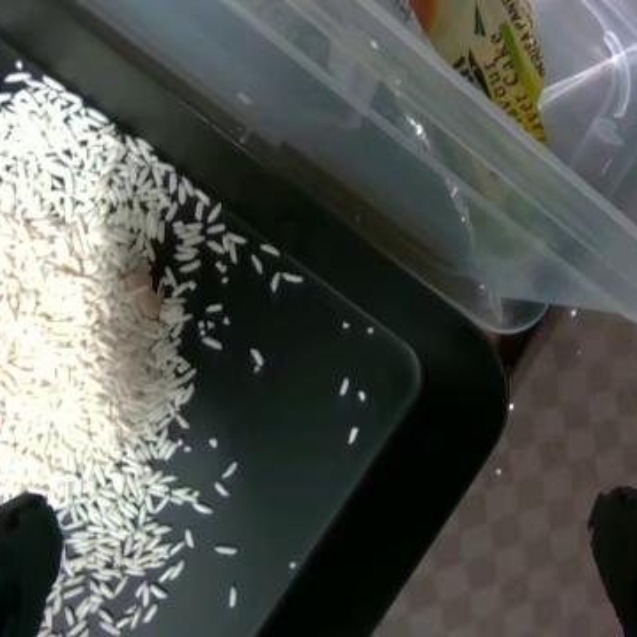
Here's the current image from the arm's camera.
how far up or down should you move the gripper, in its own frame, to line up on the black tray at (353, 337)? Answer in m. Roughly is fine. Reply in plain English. The gripper should go 0.02 metres down.
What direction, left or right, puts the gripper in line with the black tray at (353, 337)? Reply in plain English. Pretty sure it's right.
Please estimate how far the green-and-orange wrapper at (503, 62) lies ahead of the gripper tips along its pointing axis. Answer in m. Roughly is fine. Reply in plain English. The green-and-orange wrapper at (503, 62) is 0.13 metres ahead.
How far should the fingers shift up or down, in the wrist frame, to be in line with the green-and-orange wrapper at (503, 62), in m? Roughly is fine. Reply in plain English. Moving 0.07 metres up aligns it.
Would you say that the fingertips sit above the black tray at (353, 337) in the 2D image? No.
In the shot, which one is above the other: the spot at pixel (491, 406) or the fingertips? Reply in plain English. In the shot, the spot at pixel (491, 406) is above the fingertips.
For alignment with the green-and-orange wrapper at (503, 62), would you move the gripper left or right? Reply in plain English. Should be right.
